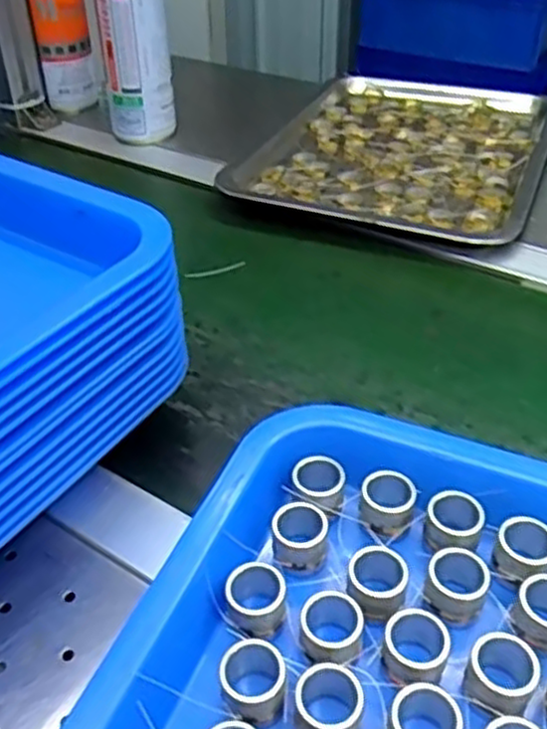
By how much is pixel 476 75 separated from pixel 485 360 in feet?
4.504

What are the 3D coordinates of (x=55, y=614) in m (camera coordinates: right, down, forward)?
(-0.096, 0.110, 0.325)

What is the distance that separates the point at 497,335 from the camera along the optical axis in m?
0.484

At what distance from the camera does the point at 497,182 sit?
63.0cm

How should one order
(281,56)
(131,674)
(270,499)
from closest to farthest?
(131,674)
(270,499)
(281,56)

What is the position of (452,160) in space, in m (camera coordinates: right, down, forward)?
(0.160, -0.183, 0.660)

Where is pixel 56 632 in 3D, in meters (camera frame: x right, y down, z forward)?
(-0.094, 0.116, 0.319)

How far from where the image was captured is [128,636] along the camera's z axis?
0.280 m

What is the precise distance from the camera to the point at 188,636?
0.980 feet

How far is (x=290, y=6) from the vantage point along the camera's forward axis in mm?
1840

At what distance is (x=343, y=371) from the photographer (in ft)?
1.509

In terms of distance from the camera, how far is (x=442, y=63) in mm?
1640

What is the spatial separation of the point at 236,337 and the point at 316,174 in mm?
226

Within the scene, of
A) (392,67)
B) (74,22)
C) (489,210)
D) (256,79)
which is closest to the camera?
(489,210)

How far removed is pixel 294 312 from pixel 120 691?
297 mm

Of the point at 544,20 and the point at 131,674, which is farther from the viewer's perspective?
the point at 544,20

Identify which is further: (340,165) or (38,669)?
(340,165)

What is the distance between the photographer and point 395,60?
1674 millimetres

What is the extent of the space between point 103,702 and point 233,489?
0.346 ft

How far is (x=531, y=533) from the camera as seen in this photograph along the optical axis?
0.328 m

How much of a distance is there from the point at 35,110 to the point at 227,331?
1.340 feet

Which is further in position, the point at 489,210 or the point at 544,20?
the point at 544,20

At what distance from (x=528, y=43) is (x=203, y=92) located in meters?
0.721
